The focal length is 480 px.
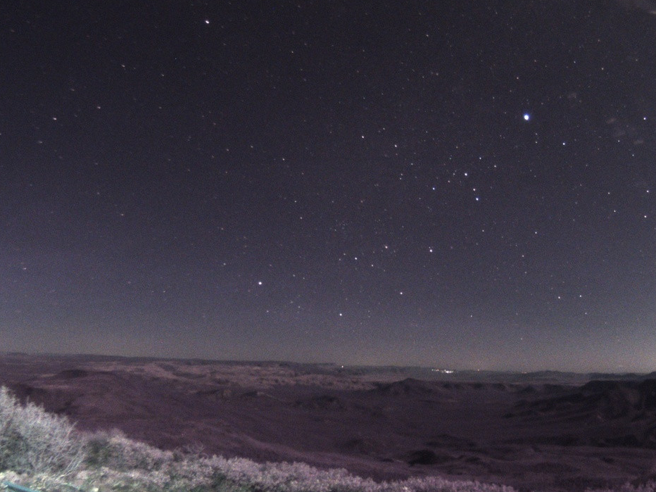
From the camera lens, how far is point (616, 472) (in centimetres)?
1898

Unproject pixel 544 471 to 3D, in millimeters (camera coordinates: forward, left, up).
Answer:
(18942, -8793, -9340)

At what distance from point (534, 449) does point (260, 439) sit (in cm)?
1527

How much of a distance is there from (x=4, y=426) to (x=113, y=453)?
8.80 ft

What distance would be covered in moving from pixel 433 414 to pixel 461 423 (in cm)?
805

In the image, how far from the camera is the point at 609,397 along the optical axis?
4610 cm

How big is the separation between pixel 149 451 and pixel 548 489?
11.5 meters

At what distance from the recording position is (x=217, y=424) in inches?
1067

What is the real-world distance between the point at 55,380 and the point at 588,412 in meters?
47.2

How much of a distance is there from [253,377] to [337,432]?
149 ft

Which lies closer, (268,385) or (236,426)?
(236,426)

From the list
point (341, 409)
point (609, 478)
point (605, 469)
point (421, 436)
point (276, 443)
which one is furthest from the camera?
point (341, 409)

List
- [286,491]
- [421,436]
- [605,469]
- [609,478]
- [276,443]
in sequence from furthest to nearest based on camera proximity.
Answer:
[421,436], [276,443], [605,469], [609,478], [286,491]

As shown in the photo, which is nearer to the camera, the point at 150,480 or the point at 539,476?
the point at 150,480

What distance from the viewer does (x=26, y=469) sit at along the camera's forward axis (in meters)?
8.44

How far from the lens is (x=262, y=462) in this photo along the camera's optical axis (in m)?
14.5

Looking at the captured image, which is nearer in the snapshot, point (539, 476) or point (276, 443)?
point (539, 476)

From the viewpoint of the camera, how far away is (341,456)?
22.0 metres

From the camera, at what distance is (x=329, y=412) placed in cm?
4413

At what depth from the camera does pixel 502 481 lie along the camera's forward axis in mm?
15221

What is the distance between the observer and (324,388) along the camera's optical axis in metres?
69.1

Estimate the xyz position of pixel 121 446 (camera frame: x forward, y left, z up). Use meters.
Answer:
(11.26, 5.18, -5.08)

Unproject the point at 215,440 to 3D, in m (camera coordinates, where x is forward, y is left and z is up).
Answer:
(20.14, 5.00, -8.76)
